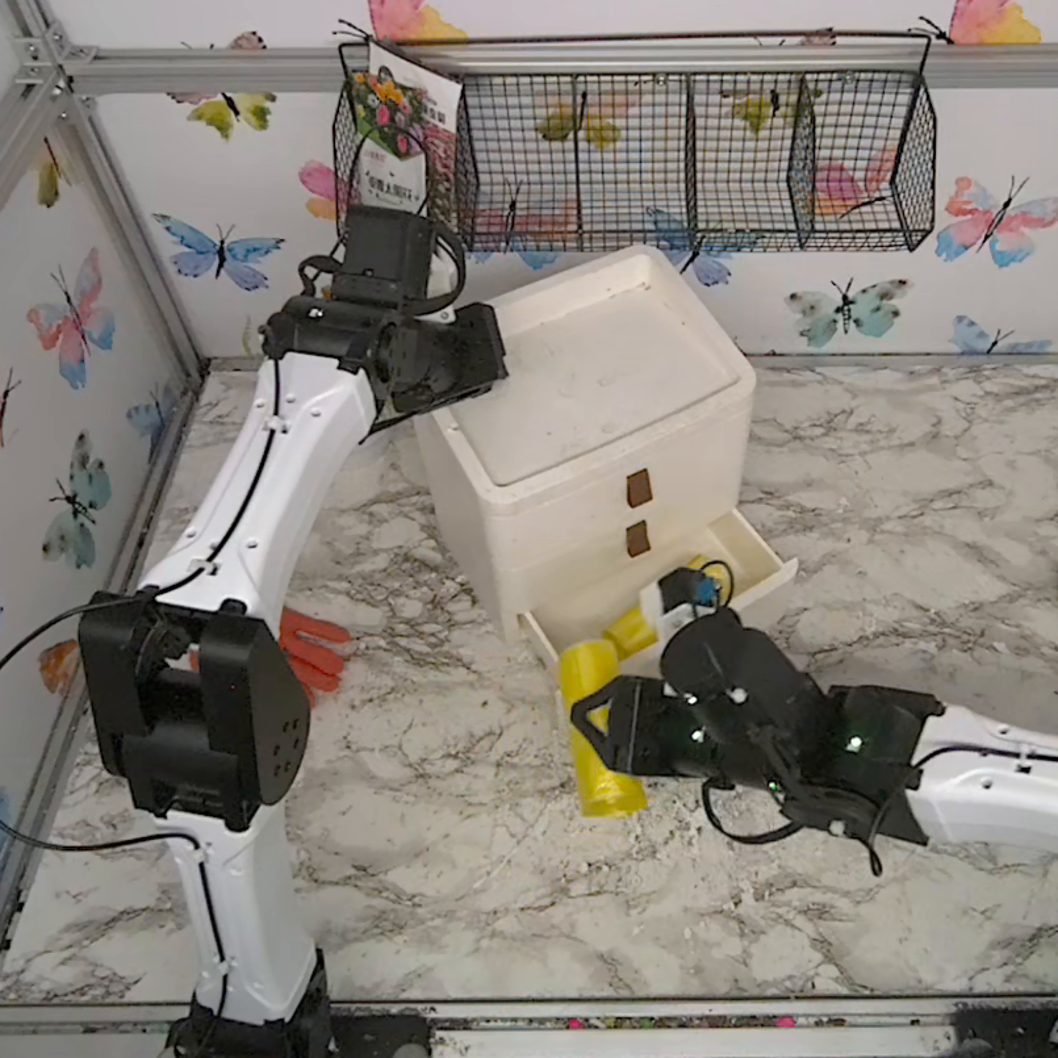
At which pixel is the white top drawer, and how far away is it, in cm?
(636, 483), 85.4 cm
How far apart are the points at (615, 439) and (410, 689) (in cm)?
33.5
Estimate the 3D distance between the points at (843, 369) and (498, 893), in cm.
72.8
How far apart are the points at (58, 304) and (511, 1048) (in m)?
0.821
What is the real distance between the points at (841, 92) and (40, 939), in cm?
103.1
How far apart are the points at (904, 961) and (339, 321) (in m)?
0.668
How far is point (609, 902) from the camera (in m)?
0.835
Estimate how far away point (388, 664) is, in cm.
97.6
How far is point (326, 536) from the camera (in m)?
1.067
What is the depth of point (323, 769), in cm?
90.6
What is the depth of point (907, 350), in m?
1.269
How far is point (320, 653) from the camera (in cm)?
97.8
